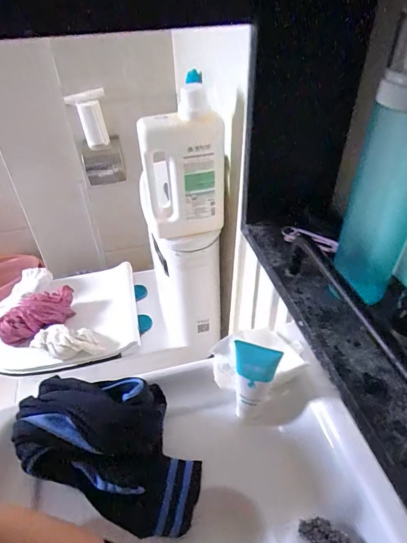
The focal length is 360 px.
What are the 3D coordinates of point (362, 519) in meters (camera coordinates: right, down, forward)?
(0.181, 0.281, 0.413)

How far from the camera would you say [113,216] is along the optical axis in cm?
150.6

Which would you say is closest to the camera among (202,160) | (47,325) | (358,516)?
(358,516)

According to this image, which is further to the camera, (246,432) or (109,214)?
(109,214)

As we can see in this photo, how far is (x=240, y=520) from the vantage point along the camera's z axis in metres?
0.471

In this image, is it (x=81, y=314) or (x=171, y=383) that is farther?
(x=81, y=314)

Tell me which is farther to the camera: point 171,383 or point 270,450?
point 171,383

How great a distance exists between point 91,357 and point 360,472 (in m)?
0.755

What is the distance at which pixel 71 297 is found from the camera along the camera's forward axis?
108.4 centimetres

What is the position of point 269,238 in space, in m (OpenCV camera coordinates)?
(0.068, -0.034, 0.371)

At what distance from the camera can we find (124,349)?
1.006 m

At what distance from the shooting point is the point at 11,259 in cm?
182.8

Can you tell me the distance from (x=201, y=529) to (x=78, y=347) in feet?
1.987

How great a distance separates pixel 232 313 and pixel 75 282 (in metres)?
0.650

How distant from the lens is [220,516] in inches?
18.70

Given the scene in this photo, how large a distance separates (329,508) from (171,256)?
563 mm

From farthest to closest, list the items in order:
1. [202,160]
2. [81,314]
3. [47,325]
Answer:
[81,314] > [47,325] > [202,160]

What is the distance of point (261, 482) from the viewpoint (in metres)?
0.488

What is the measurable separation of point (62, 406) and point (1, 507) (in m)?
0.163

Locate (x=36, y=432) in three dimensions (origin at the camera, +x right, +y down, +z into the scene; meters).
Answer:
(-0.200, 0.192, 0.434)

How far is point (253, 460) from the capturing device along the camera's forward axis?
50.5 centimetres

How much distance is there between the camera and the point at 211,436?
1.735 feet

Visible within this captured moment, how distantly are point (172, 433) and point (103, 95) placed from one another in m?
1.145
